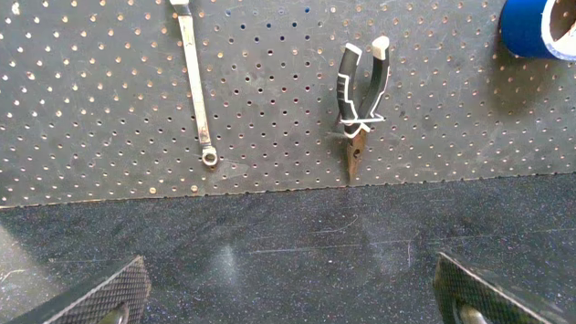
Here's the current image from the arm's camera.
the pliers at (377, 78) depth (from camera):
11.7 inches
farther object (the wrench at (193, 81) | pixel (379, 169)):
pixel (379, 169)
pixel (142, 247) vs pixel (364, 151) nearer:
pixel (142, 247)
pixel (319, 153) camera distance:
14.3 inches
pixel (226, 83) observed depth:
12.5 inches
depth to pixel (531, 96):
13.7 inches
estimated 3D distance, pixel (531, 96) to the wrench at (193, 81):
15.2 inches
